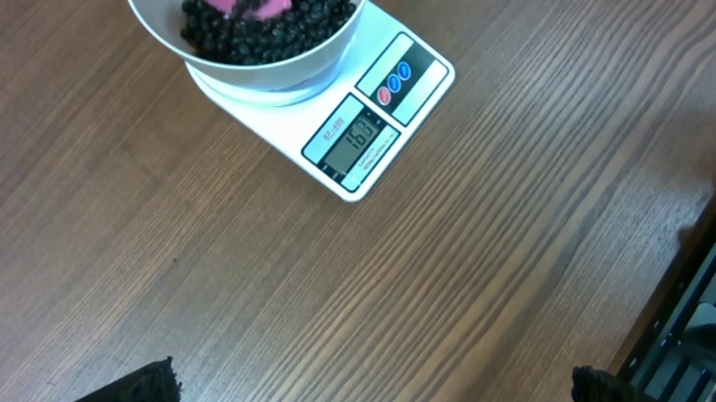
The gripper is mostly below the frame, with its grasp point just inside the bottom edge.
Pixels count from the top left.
Seen from the wrist camera, the bowl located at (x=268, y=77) is offset from the fingertips by 3.0 in to the left.
Looking through the wrist camera, the vertical separation between the gripper's forward line and the bowl is 1.7 in up.
The forward distance from the fingertips along the gripper's axis to the bowl is 8.9 in.
